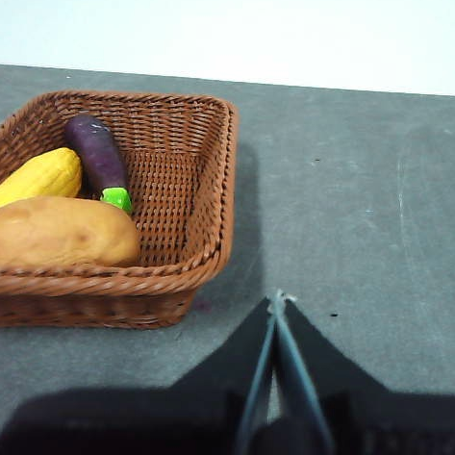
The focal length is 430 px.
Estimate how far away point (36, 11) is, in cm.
65.5
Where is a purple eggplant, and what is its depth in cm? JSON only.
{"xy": [88, 137], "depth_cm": 37.4}
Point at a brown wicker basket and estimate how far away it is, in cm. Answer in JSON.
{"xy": [175, 139], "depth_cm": 44.9}
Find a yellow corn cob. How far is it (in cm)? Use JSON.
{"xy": [52, 173], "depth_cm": 32.2}
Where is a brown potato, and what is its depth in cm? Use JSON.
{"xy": [38, 231], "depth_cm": 23.6}
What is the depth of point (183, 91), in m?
0.650
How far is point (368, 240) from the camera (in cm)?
37.0
